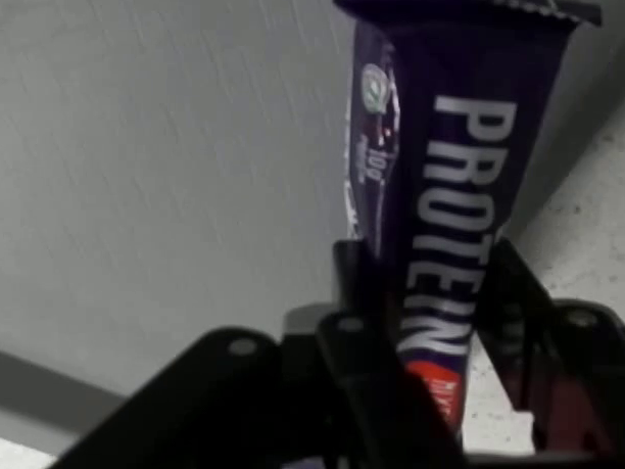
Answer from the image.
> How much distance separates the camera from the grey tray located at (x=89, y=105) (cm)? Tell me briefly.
20.3 centimetres from the camera.
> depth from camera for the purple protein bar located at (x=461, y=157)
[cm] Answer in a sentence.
It's roughly 13.7 centimetres from the lens.
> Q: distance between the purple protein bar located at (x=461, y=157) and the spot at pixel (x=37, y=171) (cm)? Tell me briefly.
Just about 12.9 centimetres.
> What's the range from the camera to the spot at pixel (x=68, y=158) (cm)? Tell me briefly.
Roughly 21.0 centimetres from the viewpoint.
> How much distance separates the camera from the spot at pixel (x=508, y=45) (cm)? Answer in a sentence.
The camera is 12.7 centimetres from the spot at pixel (x=508, y=45).
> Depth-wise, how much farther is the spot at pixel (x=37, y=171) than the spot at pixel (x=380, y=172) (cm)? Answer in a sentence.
That's about 6.9 centimetres.
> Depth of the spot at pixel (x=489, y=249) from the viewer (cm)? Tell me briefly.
Maybe 14.8 centimetres.
